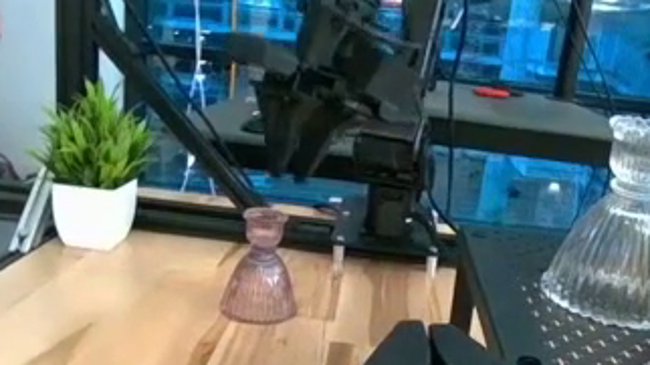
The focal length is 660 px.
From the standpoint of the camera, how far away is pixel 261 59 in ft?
1.584

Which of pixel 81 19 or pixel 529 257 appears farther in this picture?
pixel 81 19

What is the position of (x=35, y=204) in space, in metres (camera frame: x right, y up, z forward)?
(-0.301, -0.025, 0.708)

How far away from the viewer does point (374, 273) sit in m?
0.705

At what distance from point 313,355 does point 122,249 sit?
293mm

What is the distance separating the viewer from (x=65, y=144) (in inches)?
26.97

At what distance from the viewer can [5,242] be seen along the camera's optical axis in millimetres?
693

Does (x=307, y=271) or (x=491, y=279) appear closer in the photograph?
(x=491, y=279)

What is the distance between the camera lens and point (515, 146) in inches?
40.50

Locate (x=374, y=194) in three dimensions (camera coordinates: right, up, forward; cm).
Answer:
(5.9, -1.5, 76.0)

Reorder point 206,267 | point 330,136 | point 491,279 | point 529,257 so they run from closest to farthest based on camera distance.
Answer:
point 491,279, point 529,257, point 330,136, point 206,267

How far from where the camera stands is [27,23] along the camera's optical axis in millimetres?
2886

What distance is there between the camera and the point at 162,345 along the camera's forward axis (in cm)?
51.0

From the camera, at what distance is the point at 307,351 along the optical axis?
52.1cm

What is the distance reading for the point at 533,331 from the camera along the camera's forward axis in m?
0.274

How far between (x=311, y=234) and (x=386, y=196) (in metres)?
0.098

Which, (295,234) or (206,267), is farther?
(295,234)

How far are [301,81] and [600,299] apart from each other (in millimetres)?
305

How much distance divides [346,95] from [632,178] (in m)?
0.297

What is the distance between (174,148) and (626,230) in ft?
2.199

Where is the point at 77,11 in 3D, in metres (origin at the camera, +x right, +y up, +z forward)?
(-0.259, 0.179, 0.727)

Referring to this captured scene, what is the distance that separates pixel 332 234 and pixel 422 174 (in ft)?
0.411

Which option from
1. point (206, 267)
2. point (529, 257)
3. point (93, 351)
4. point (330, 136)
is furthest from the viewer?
point (206, 267)
